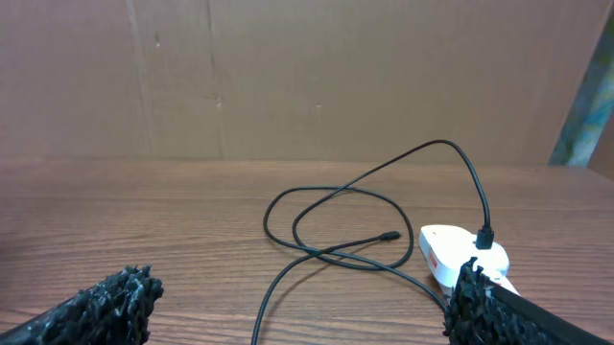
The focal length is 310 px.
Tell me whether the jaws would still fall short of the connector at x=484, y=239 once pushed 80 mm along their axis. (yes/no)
Yes.
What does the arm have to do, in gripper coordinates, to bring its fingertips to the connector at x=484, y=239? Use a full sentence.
It's 172 mm to the right, 111 mm down and 172 mm forward.
